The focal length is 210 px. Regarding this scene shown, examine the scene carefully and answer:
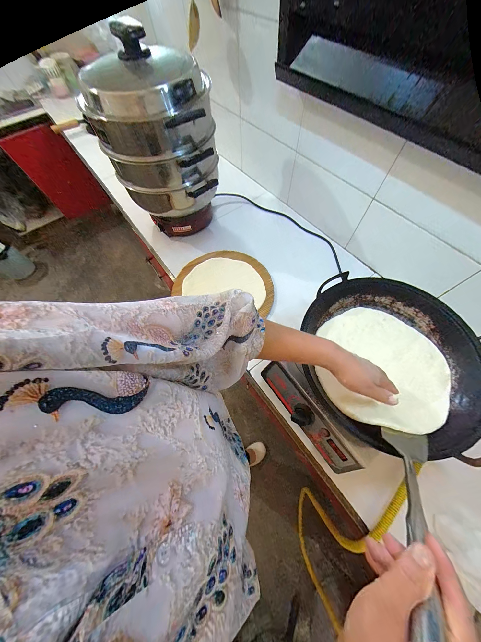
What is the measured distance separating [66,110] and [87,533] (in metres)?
1.798

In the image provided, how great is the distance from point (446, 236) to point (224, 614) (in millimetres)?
899

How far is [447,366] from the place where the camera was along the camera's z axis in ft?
1.502

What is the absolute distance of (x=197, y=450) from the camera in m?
0.228

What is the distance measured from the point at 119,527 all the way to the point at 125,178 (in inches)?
33.31

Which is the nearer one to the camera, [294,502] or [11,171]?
[294,502]

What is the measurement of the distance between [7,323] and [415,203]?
87.9 centimetres

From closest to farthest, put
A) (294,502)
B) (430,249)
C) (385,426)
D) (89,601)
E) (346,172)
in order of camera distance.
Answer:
(89,601) < (385,426) < (430,249) < (346,172) < (294,502)

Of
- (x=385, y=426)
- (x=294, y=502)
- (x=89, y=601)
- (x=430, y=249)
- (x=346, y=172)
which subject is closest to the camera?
(x=89, y=601)

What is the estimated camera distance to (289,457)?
1.124 metres

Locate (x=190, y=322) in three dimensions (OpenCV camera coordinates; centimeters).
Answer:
(-7.1, 0.2, 29.3)

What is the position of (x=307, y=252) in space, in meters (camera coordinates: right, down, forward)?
(0.265, -0.273, 0.823)

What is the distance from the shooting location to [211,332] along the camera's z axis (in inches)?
12.38

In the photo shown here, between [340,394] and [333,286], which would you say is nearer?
[340,394]

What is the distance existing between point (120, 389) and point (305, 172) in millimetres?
1002

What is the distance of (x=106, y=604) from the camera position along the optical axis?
0.408ft

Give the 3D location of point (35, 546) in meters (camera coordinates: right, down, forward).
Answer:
(-0.115, 0.126, 0.116)

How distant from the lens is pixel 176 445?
0.207 meters

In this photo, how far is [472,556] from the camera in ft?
1.399

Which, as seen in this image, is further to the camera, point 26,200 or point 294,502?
point 26,200

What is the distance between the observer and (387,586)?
175mm

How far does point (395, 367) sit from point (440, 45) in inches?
23.19

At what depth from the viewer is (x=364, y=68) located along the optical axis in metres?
0.500
